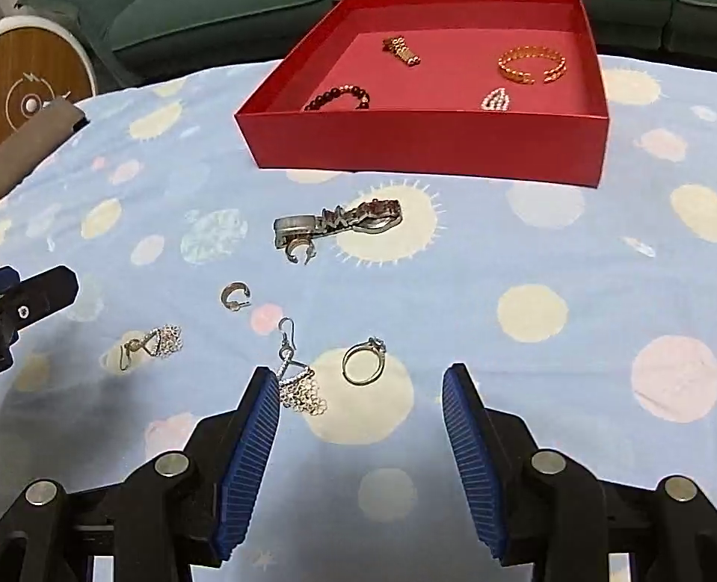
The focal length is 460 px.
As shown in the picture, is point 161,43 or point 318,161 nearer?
point 318,161

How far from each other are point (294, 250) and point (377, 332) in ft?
0.262

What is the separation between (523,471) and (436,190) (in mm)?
218

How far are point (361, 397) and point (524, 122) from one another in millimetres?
166

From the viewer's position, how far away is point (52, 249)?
342 millimetres

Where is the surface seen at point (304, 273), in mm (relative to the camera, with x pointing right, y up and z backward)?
(-30, 10, -259)

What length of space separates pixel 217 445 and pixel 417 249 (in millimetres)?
184

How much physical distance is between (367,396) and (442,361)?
38 millimetres

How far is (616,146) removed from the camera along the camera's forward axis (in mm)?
259

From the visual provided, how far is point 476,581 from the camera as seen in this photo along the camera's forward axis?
0.481 ft

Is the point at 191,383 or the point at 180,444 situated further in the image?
the point at 191,383

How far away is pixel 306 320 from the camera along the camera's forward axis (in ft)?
0.786

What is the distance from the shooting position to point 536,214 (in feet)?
0.802

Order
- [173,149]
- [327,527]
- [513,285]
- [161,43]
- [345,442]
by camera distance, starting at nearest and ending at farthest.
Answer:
[327,527], [345,442], [513,285], [173,149], [161,43]

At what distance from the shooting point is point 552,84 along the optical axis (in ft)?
1.034

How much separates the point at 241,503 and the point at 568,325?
174mm

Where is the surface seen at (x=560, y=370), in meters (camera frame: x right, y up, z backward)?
(0.090, -0.036, -0.189)

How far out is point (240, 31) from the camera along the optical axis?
35.98 inches

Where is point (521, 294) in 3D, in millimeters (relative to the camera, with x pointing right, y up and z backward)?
(80, -3, -217)

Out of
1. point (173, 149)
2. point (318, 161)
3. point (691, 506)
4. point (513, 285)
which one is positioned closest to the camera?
point (691, 506)

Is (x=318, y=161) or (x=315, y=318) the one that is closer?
(x=315, y=318)

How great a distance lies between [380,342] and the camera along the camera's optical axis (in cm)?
21.7

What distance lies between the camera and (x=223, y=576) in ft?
0.546
